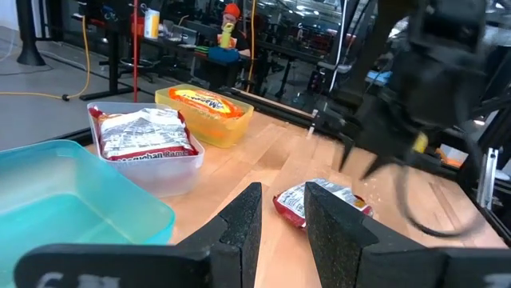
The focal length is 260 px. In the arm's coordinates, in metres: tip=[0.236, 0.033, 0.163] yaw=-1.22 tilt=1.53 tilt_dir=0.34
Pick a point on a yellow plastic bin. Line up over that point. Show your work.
Yellow plastic bin: at (219, 131)
Where the gripper would land: below the image
Gap right in the image ≈ -0.056 m
Gap up in the image ≈ 0.379 m
Image right, in the arm's axes = (cos(yaw), sin(yaw)) = (cos(-1.22), sin(-1.22)) = (0.344, -0.939)
Image up, in the arm's axes = (-sin(yaw), cos(yaw)) = (0.939, 0.344)
Move = gap right * image right + gap up * image up = -0.056 * (0.344, -0.939) + 0.379 * (0.939, 0.344) = (0.337, 0.183) m
Goal = tip + move = (0.236, 0.033) + (0.337, 0.183) = (0.573, 0.216) m
Distance to move = sqrt(0.337^2 + 0.183^2) = 0.383 m
Lined up already (within 0.02 m)? 0.383 >= 0.02, so no
